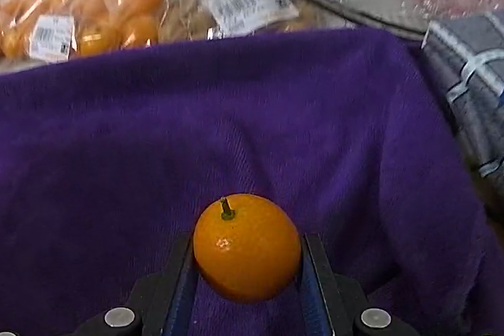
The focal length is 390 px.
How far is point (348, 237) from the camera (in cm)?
15.5
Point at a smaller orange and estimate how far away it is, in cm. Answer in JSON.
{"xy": [140, 31], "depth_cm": 25.8}
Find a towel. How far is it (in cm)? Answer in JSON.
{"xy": [77, 168], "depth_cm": 20.5}
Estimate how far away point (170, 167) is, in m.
0.198
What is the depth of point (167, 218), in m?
0.178
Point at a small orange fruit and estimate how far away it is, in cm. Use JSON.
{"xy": [245, 245], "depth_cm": 10.2}
